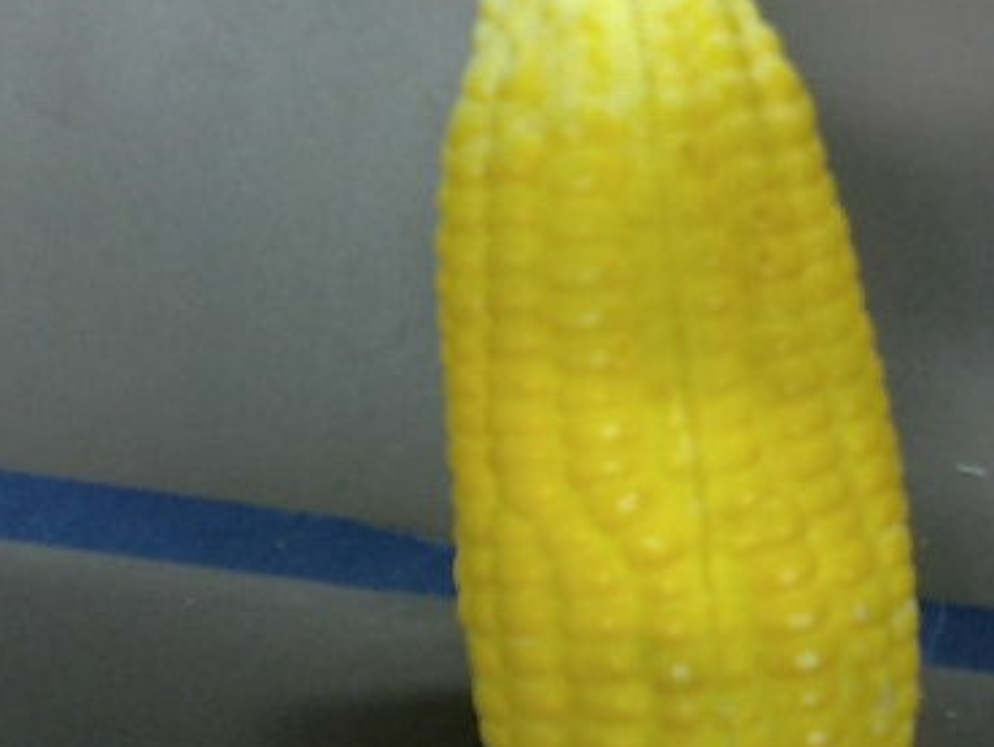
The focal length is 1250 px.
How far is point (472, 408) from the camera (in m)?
0.124
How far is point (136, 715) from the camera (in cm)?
17.4
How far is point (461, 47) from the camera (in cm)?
16.0
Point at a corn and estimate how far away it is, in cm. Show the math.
Pixel: (688, 556)
Edge pixels: (447, 412), (882, 381)
Apparent size = √((882 - 447)² + (412 - 381)²) = 436 px
Real size ≈ 4.4 cm
Depth = focal length × real size / apparent size = 1250 × 4.4 / 436 = 12.6 cm
